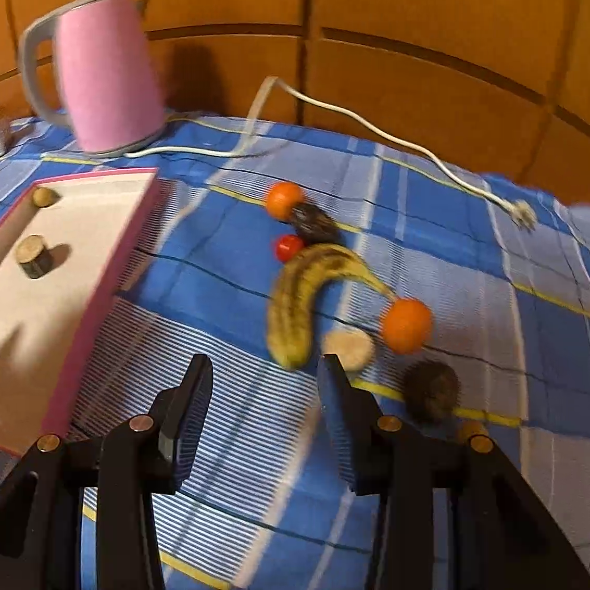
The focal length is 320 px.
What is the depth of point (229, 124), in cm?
46.3
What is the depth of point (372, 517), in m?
0.142
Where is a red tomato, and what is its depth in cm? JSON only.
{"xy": [287, 245], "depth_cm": 26.4}
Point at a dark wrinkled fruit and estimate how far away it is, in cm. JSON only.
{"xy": [313, 224], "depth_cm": 27.1}
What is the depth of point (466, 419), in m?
0.180
